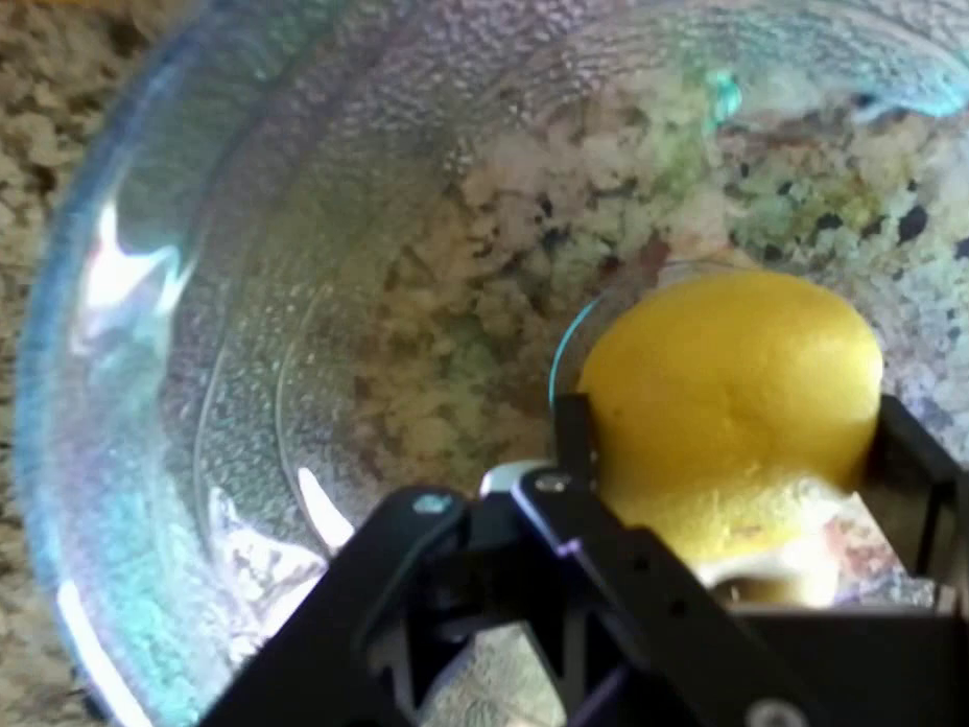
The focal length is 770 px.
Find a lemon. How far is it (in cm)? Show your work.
Pixel: (730, 377)
Edges: (710, 275), (766, 549)
Span in the image = √((766 - 710)² + (549 - 275)²) = 280 px
True span ≈ 5.9 cm
Distance from the camera = focal length · true span / span in the image = 770 · 5.9 / 280 = 16.2 cm
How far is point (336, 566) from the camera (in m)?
0.101
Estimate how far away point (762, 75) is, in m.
0.214
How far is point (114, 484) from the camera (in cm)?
15.5
